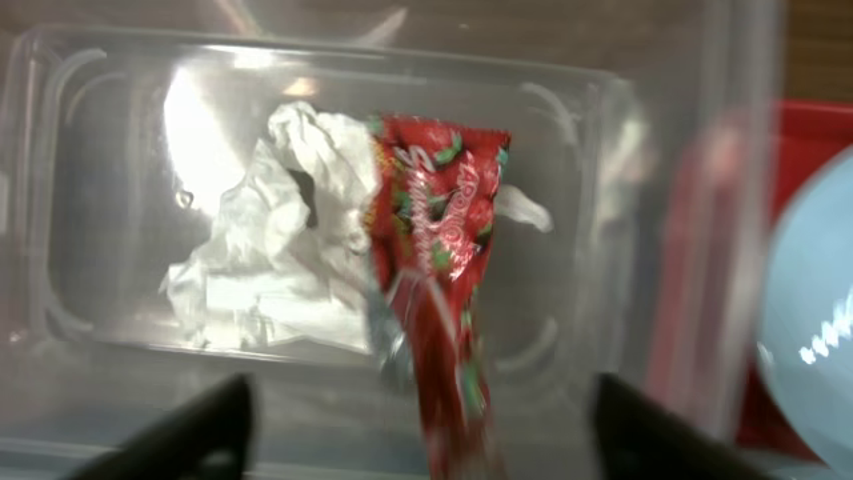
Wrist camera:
- sideways and vertical correction to aim the gripper at the red wrapper? Give it in centimeters. Just the number. Count left and up as positive.
= [-0.6, 2.1]
- distance from camera to the pale blue bowl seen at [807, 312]? Give it in centimeters. Just the number.
= 22.7
- Camera view: the pale blue bowl left or right of the gripper?
= right
